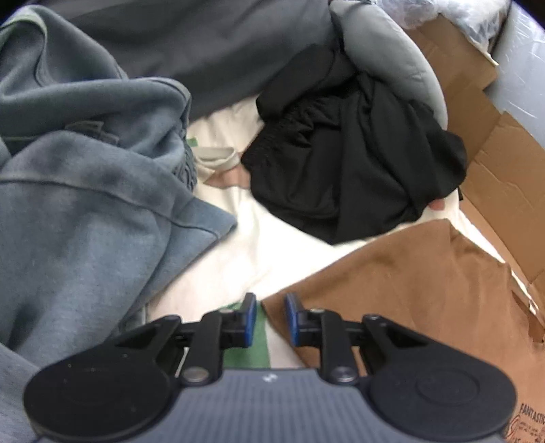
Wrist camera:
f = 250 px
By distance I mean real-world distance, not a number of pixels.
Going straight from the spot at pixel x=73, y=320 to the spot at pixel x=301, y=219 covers 18.8 cm.
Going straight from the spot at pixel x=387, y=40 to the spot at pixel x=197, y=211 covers 30.4 cm.
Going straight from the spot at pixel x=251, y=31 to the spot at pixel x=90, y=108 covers 20.6 cm.
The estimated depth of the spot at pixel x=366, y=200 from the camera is 21.4 cm.
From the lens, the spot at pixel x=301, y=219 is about 21.9 cm away.
